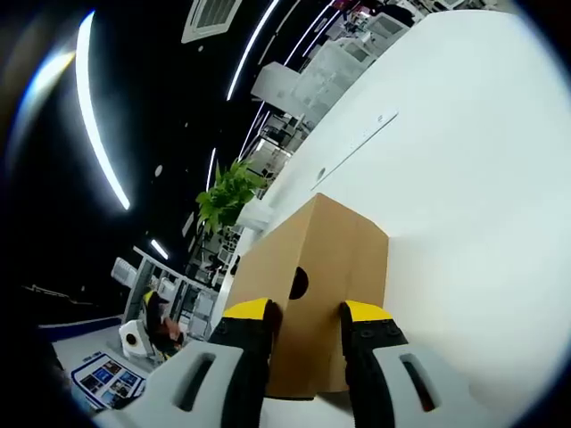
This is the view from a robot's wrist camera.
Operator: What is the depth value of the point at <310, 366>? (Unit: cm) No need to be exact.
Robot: 10 cm
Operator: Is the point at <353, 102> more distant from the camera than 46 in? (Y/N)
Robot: N
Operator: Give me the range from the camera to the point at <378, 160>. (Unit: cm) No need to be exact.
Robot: 30 cm
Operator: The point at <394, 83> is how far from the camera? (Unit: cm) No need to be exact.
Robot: 35 cm
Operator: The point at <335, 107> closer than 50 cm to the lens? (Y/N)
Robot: N
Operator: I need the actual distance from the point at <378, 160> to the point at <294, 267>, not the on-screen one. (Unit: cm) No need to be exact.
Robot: 27 cm
